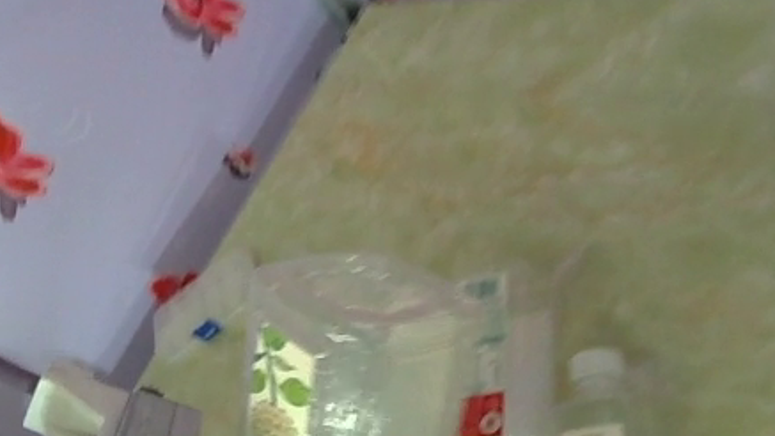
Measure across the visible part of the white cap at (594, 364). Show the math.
True span: about 3.0 cm
Edges: (570, 367), (623, 361)
Span in the image = sqrt((623 - 570)^2 + (367 - 361)^2) = 53 px
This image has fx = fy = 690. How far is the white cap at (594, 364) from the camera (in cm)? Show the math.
Depth = focal length * true span / span in the image = 690 * 3.0 / 53 = 39.1 cm
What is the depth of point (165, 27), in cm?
72.6
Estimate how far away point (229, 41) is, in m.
0.776
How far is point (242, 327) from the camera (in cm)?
66.4
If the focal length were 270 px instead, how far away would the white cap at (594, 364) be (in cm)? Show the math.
Depth = focal length * true span / span in the image = 270 * 3.0 / 53 = 15.3 cm
